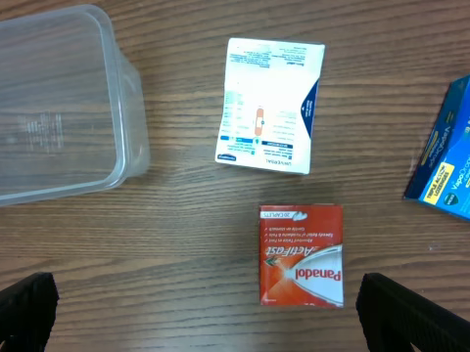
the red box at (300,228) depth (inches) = 10.7
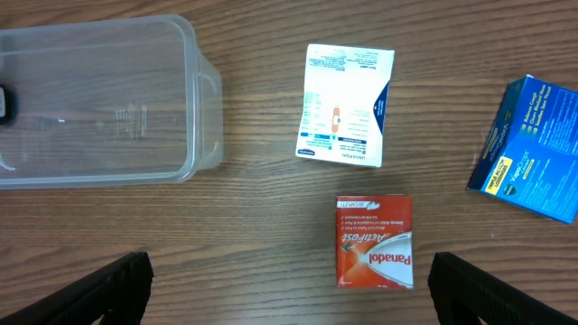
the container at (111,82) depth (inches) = 13.5
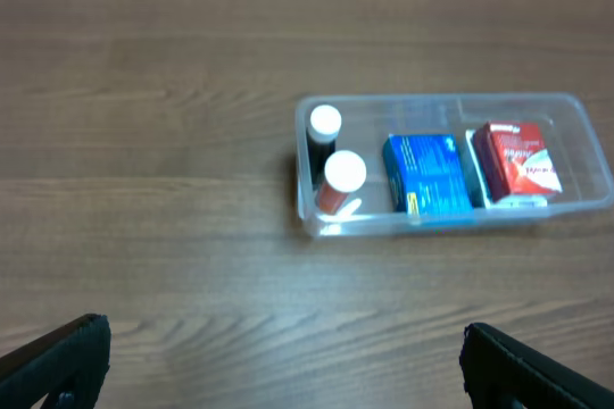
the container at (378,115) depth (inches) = 15.7
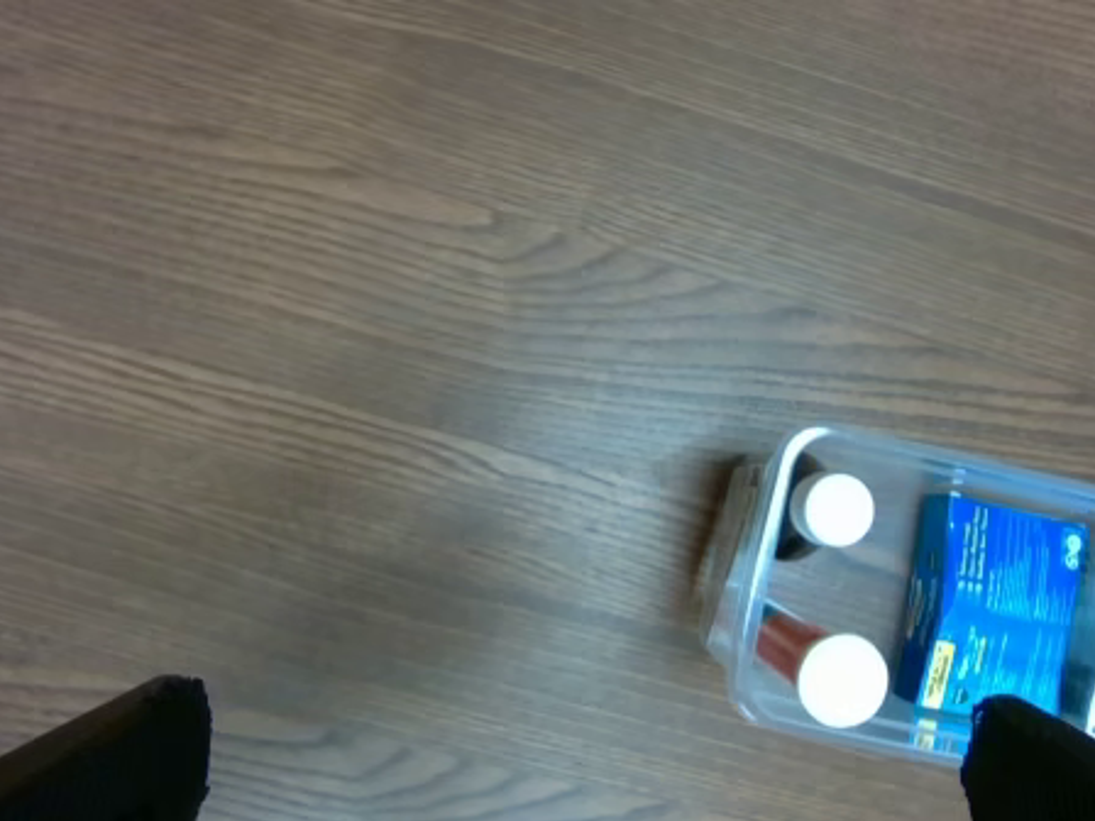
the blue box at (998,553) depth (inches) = 16.3
